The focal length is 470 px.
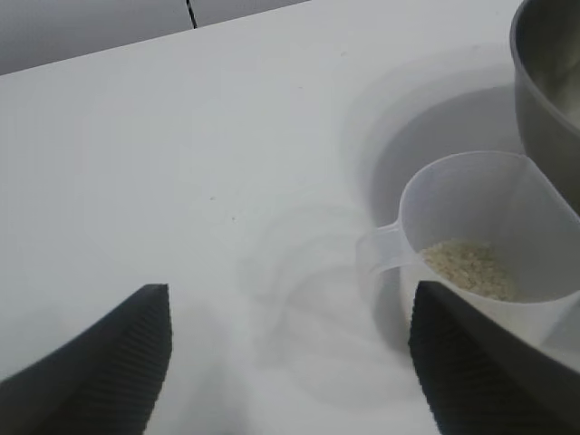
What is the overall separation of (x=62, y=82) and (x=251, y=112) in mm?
196

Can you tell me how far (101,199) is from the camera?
32.3 cm

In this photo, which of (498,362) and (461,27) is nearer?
(498,362)

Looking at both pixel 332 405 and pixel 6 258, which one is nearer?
pixel 332 405

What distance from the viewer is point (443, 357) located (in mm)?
102

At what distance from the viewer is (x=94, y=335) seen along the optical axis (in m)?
0.092

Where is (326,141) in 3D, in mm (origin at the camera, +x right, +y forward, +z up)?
(22, 331, 45)

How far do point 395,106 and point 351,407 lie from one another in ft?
0.719

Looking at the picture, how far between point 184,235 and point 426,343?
0.205 m

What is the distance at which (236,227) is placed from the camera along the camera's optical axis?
290 millimetres

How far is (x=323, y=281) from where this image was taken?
25.6 centimetres

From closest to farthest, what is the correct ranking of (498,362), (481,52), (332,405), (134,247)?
(498,362) < (332,405) < (134,247) < (481,52)

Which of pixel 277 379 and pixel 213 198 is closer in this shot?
pixel 277 379

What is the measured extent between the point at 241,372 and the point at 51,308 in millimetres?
122

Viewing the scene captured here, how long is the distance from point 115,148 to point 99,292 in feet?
0.428

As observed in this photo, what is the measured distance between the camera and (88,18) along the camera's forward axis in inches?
20.16

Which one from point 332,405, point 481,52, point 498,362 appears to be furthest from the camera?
point 481,52

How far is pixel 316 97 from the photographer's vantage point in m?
0.368

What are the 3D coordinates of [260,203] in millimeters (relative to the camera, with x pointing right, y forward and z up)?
(-23, 300, 1)

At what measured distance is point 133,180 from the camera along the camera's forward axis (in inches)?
13.03

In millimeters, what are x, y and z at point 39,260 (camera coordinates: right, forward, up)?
(-160, 295, -34)

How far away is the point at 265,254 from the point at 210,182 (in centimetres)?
7.5

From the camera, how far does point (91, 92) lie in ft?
1.364
